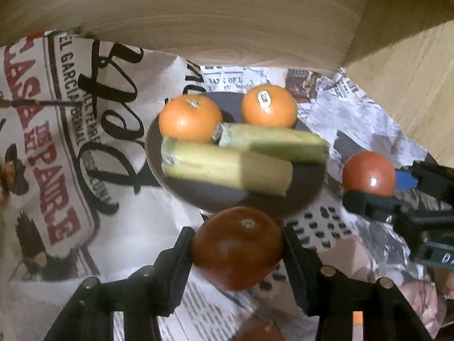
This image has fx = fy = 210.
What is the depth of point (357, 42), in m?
0.318
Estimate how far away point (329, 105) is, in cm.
37.6
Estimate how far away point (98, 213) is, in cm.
14.9
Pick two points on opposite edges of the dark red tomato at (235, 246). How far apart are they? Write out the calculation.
Real size ≈ 4.3 cm
Edges: (205, 220), (268, 274)
Size in the image = sqrt((268 - 205)^2 + (274 - 220)^2) = 83 px
